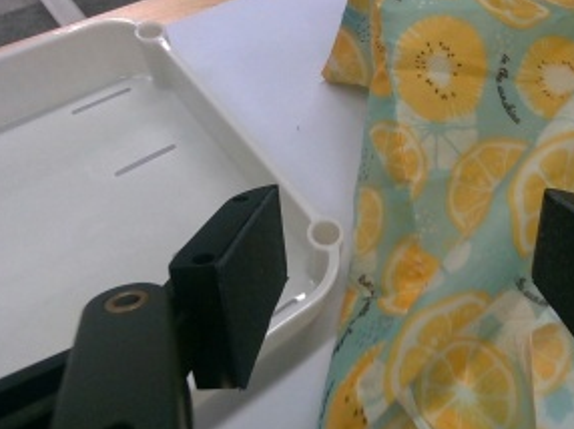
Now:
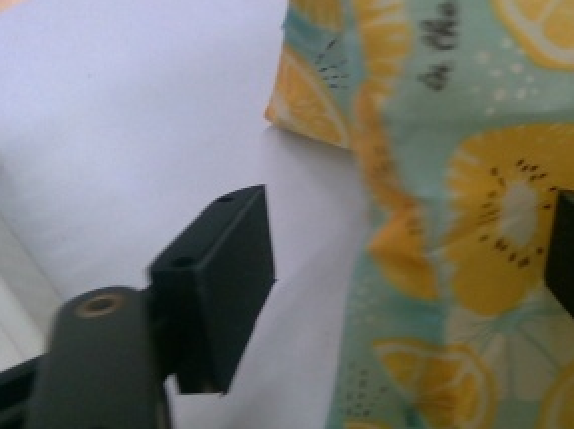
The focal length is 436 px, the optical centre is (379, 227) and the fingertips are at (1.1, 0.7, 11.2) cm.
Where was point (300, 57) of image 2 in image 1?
[348, 29]
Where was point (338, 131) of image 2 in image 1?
[361, 69]
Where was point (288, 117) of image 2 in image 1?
[336, 67]
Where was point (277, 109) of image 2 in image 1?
[330, 64]
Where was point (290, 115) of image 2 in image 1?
[337, 66]
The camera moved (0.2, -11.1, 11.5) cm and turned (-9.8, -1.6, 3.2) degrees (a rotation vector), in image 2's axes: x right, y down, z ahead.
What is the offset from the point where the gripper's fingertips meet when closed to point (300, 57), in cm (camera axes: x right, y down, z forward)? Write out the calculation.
Match in image 1: (348, 29)
Lens distortion: small
Corrected for the turn = (348, 29) rotated by (9.8, 1.6, -3.2) degrees = (343, -67)
Disparity in y = -67 - 57 = -124 px
Pixels from centre = -67 - 227 = -294 px
Depth = (focal length · move down - pixels from centre · move ahead) / disparity = (436 · (-11.1) - (-294) · 11.5) / (-124) = (-4839.6 - (-3381)) / (-124) = -1458.6 / (-124) = 11.8 cm
Right of the camera = (x - centre x) · depth / focal length = (300 - 379) · 11.8 / 436 = -2.1 cm
Down from the camera = (y - centre y) · depth / focal length = (57 - 227) · 11.8 / 436 = -4.6 cm
From the fingertips = (right, down, depth) - fingertips = (-2.1, -4.6, 11.8) - (1.1, 0.7, 11.2) = (-3.2, -5.3, 0.6) cm
Would closing now pinch that exact spot? no
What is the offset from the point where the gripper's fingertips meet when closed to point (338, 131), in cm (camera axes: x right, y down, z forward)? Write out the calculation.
Match in image 1: (361, 69)
Lens distortion: small
Corrected for the turn = (361, 69) rotated by (9.8, 1.6, -3.2) degrees = (361, -21)
Disparity in y = -21 - 131 = -152 px
Pixels from centre = -21 - 227 = -248 px
Depth = (focal length · move down - pixels from centre · move ahead) / disparity = (436 · (-11.1) - (-248) · 11.5) / (-152) = (-4839.6 - (-2852)) / (-152) = -1987.6 / (-152) = 13.1 cm
Right of the camera = (x - centre x) · depth / focal length = (338 - 379) · 13.1 / 436 = -1.2 cm
Down from the camera = (y - centre y) · depth / focal length = (131 - 227) · 13.1 / 436 = -2.9 cm
From the fingertips = (right, down, depth) - fingertips = (-1.2, -2.9, 13.1) - (1.1, 0.7, 11.2) = (-2.3, -3.6, 1.9) cm
Would closing now pinch that exact spot? no
